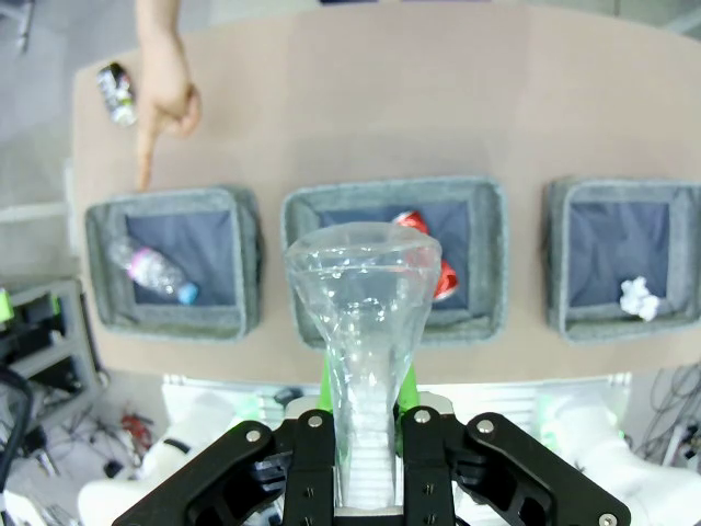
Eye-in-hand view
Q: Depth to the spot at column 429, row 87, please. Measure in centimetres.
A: The depth is 52.4 centimetres.
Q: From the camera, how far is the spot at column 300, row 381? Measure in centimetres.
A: Estimated at 64.4 centimetres.
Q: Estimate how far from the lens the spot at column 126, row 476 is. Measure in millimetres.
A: Roughly 1695 millimetres from the viewpoint.
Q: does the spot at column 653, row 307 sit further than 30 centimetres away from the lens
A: yep
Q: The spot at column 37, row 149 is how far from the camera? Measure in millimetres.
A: 1600 millimetres.
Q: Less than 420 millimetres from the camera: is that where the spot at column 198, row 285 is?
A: nope
